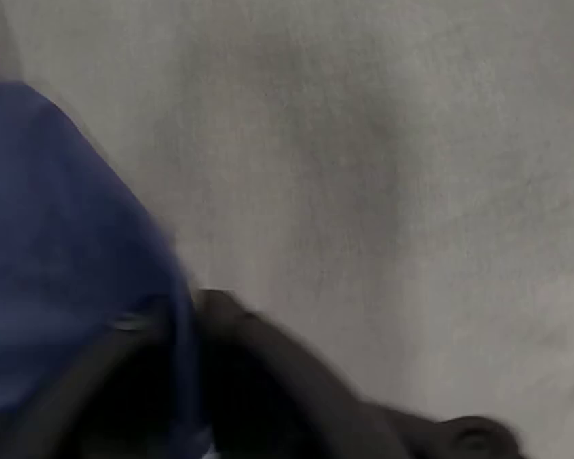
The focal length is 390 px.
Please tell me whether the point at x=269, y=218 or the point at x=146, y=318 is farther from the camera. the point at x=269, y=218
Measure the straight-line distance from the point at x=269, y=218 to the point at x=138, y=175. 4.5 cm
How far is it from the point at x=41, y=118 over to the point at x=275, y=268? 9.1 cm
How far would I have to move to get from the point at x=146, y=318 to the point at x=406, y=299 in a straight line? 8.3 cm
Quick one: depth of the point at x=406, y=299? 12.9 cm
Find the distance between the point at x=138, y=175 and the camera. 11.7 cm
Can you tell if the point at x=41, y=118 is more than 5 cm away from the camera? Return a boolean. true
